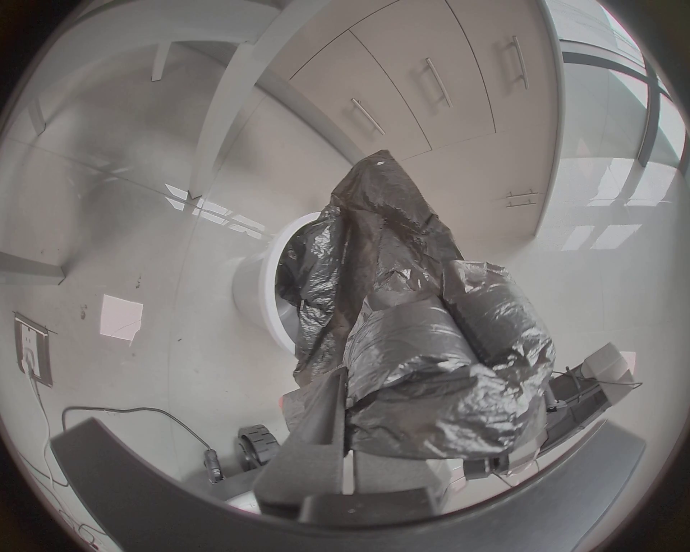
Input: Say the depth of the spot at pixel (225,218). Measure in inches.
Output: about 14.5 inches
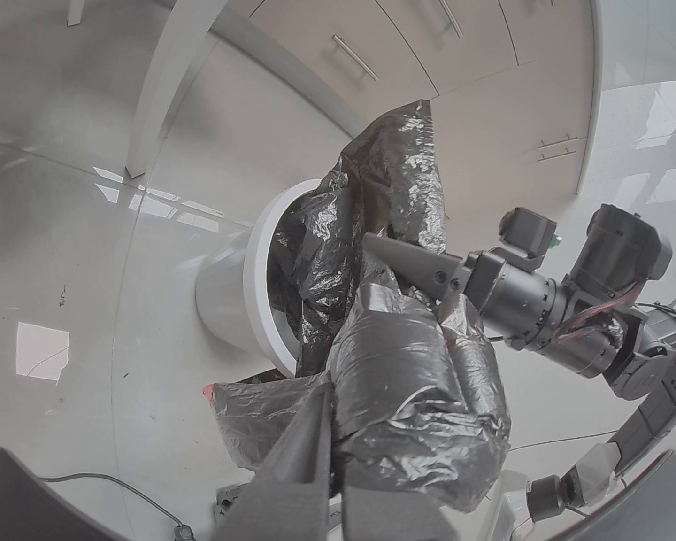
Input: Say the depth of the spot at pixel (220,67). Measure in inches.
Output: about 16.2 inches
